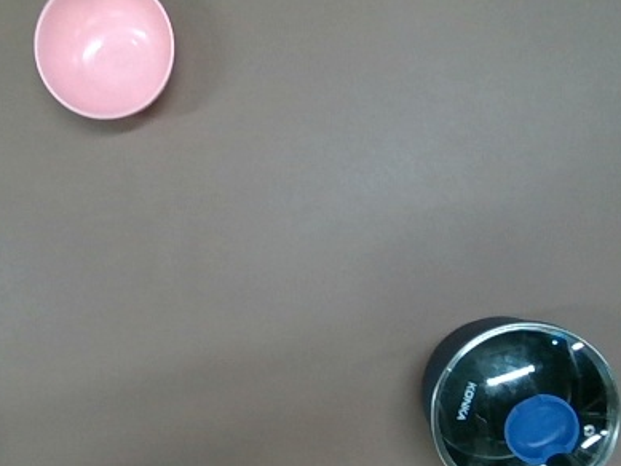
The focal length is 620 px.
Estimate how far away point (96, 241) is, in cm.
65.6
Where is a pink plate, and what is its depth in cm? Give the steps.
Pixel: (102, 39)
Endpoints: (34, 46), (173, 46)
Span in the image = 173 - 34 = 139 px
Physical span ≈ 13.8 cm
Depth = focal length * physical span / span in the image = 620 * 13.8 / 139 = 61.6 cm
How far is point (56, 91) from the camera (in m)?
0.61
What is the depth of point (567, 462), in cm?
56.8
